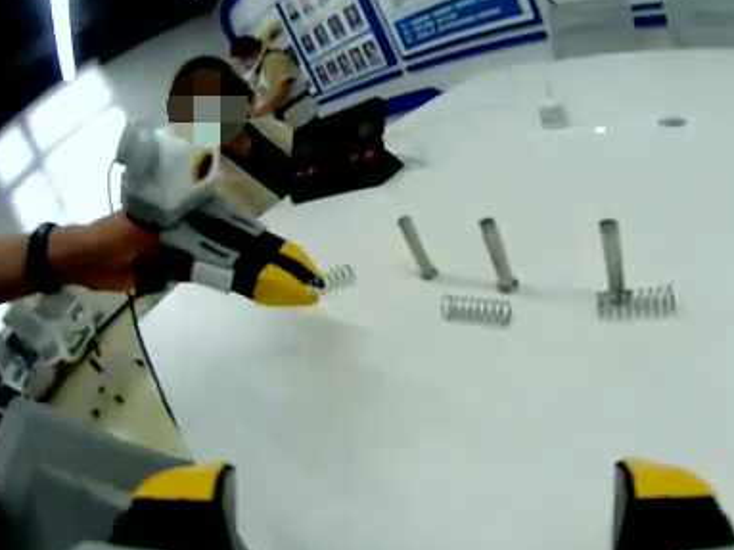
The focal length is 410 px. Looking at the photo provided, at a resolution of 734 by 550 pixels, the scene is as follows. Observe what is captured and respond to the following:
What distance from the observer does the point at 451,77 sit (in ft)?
8.22

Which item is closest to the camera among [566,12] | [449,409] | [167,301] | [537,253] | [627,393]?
[627,393]

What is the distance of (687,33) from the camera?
61.2cm

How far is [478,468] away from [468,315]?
0.12 meters

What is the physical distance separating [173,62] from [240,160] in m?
3.92

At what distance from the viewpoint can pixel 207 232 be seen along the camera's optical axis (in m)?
0.32

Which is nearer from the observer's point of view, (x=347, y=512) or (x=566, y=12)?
(x=347, y=512)

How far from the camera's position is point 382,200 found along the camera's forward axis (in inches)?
21.67

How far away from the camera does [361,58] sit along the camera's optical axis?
2930 mm

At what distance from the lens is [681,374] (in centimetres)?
15.8

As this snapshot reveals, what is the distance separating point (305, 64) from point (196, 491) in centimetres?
394.2

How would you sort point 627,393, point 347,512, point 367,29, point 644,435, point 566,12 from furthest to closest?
point 367,29
point 566,12
point 347,512
point 627,393
point 644,435

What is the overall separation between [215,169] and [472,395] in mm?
256

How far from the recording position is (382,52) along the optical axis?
2.75 m

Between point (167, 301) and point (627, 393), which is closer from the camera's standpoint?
point (627, 393)

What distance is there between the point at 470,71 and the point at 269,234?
2.55 meters

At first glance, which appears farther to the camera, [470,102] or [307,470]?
[470,102]

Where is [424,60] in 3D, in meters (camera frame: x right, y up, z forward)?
(0.364, 1.531, 2.559)

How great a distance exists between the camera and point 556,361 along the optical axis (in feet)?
0.69

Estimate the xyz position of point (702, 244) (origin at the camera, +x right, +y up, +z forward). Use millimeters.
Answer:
(236, 23, 213)

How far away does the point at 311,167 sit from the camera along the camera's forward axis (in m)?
0.70

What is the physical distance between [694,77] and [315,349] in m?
0.74

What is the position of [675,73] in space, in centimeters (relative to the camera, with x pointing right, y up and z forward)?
(54.7, 38.0, 50.7)
